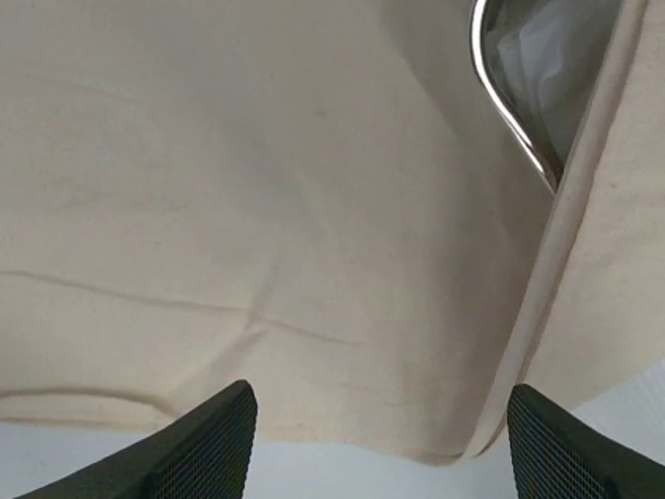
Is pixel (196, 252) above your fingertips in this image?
Yes
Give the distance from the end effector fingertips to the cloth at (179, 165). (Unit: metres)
Approximately 0.147 m
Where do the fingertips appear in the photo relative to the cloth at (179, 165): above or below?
Below
